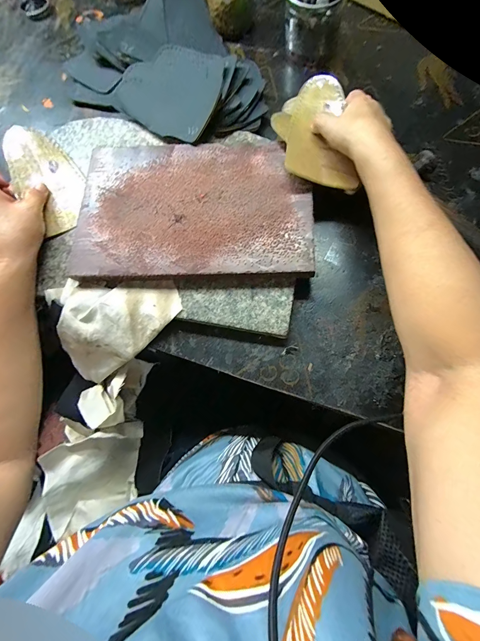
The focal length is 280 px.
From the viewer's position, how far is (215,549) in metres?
0.244

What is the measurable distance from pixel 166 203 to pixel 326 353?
259 mm

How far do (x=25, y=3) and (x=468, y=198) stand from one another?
2.678 feet

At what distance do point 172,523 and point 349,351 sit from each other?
229 millimetres

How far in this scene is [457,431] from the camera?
15.8 centimetres

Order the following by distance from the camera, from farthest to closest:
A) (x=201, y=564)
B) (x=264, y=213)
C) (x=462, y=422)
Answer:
(x=264, y=213)
(x=201, y=564)
(x=462, y=422)

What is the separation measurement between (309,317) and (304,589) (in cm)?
22.7

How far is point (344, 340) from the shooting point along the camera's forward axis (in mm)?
315

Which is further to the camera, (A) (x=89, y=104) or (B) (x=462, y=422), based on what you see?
(A) (x=89, y=104)

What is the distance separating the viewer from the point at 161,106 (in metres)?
0.384

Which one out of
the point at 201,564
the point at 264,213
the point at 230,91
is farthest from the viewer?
the point at 230,91

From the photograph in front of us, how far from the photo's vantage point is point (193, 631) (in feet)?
0.581

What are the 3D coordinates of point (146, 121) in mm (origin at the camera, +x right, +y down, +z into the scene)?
(-127, -280, 386)

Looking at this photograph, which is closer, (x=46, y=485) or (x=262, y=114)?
(x=262, y=114)

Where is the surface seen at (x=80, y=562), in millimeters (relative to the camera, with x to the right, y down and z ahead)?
(-104, 160, 218)

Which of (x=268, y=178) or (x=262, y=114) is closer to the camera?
(x=268, y=178)

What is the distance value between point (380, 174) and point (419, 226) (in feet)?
0.229

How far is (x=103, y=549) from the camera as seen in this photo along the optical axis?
0.227 metres

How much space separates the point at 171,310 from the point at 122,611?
0.235 m

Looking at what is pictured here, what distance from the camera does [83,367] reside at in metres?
0.406

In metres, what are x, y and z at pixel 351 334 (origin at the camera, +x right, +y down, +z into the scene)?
(0.132, 0.013, 0.315)

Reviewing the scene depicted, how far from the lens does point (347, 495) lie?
1.167ft

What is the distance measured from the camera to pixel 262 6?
0.440m
